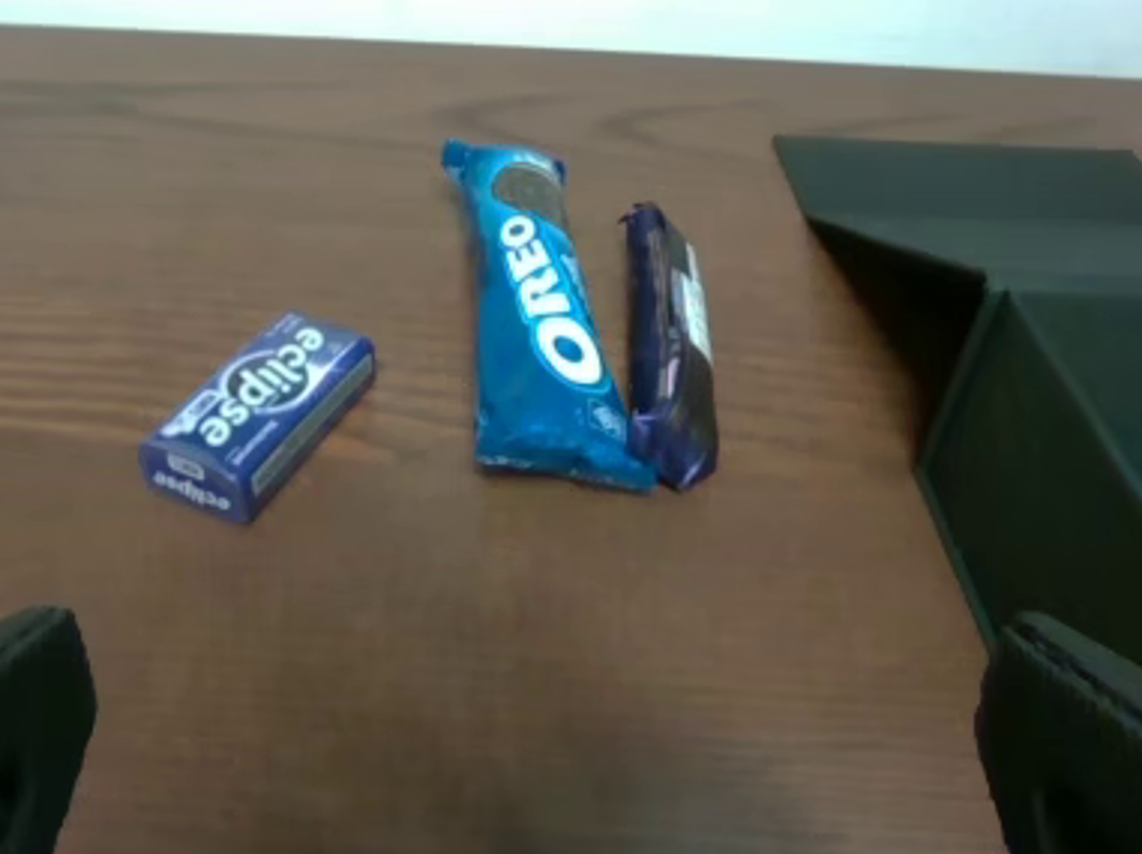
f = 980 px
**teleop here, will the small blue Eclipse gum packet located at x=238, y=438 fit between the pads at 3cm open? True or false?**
False.

